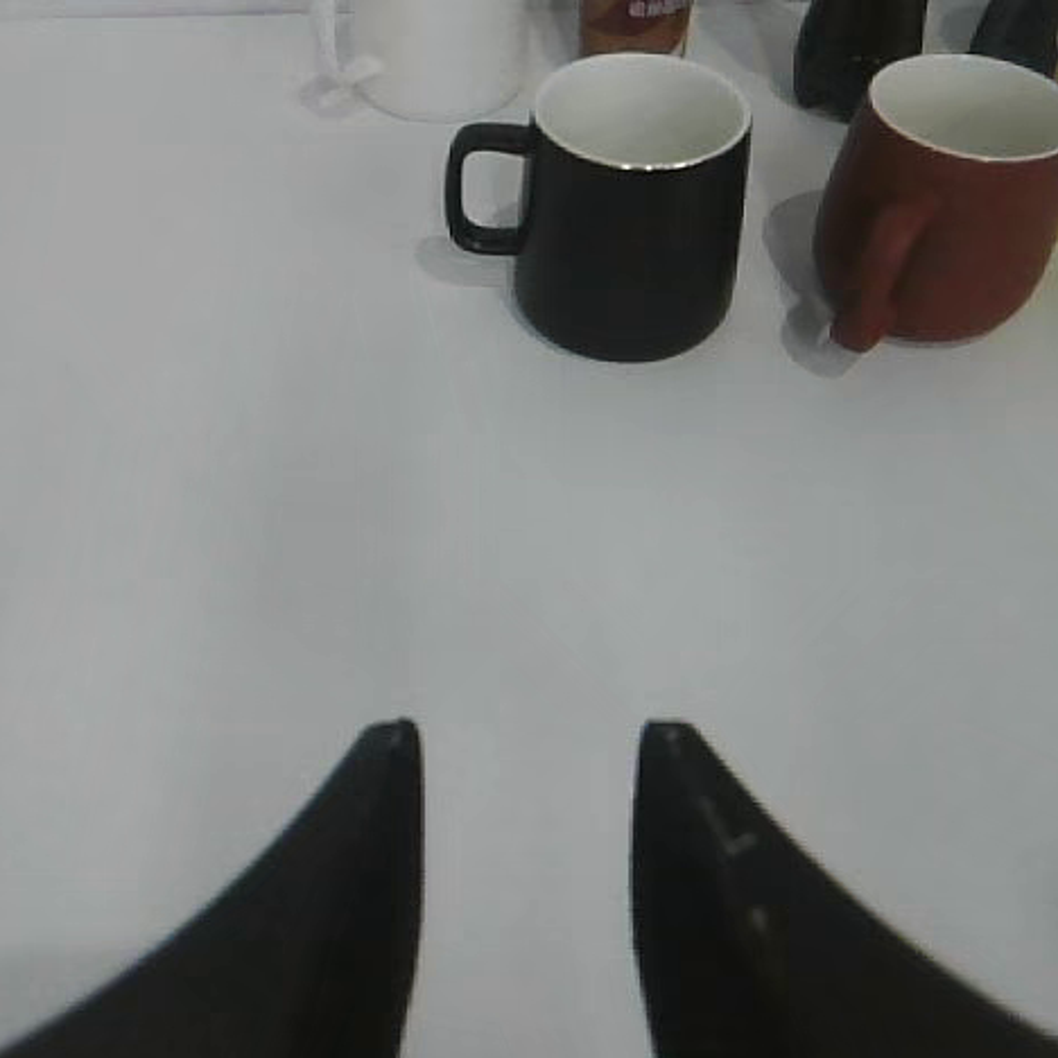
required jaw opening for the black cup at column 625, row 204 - 11.4 cm
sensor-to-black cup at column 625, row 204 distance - 38.6 cm
